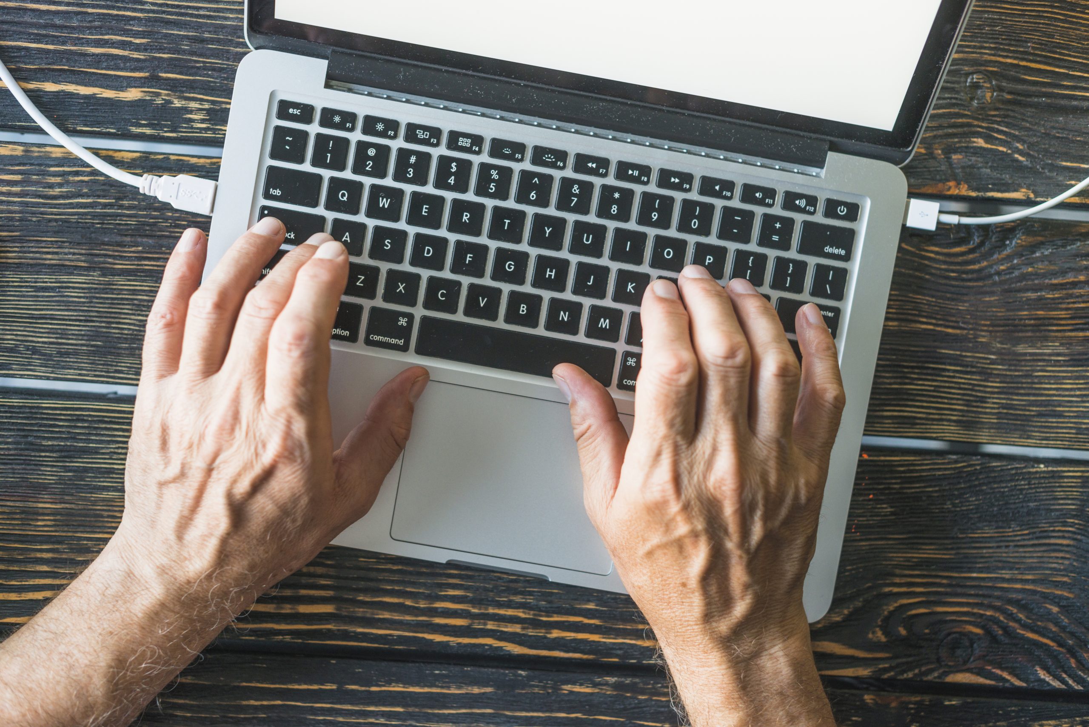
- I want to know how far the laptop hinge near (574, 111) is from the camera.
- 38.9 cm.
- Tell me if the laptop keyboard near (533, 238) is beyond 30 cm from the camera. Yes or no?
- Yes.
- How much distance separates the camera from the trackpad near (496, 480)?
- 39.1 cm.
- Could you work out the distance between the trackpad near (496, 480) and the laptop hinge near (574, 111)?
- 17.5 cm.
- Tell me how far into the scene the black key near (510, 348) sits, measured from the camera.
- 38.6 cm.
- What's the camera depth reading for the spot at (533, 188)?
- 38.9 cm.
